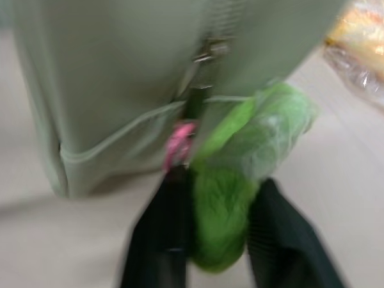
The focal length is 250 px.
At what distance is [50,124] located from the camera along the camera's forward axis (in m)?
0.084

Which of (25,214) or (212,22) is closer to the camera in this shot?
(212,22)

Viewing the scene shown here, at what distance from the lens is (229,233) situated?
64mm

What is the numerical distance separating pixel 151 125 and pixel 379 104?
27.9cm

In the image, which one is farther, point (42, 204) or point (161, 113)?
point (42, 204)

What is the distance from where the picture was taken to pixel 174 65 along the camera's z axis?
0.256ft

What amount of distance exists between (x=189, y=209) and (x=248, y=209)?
0.016 metres

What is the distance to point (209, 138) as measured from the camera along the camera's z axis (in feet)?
0.312

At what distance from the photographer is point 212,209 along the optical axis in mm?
66

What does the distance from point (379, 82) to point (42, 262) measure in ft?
1.160

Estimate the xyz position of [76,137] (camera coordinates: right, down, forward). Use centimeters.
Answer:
(-4.0, -0.2, 8.7)

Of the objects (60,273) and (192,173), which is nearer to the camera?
(192,173)

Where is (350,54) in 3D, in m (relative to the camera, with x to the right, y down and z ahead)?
(0.179, -0.101, 0.284)

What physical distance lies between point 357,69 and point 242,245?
0.299 m

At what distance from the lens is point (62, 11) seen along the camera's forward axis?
0.056 m

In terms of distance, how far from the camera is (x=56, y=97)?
2.84 inches

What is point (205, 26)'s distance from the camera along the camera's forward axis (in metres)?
0.070
